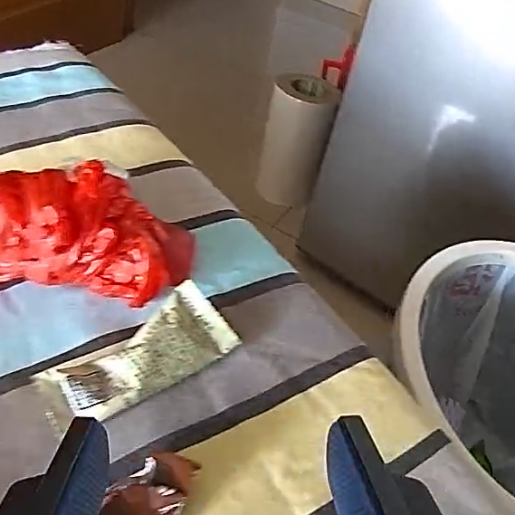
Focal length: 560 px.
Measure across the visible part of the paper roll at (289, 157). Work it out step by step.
True span ≈ 27.6 cm
Opposite edges: (277, 206), (310, 75)
Span in the image = √((310 - 277)² + (206 - 75)²) = 135 px
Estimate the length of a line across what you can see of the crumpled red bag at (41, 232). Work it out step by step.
True span ≈ 4.6 cm
Opposite edges: (37, 284), (48, 169)
Span in the image = √((48 - 37)² + (284 - 169)²) = 116 px
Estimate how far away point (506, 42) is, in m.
0.582
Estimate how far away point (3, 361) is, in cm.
20.8
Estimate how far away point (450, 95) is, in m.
0.668
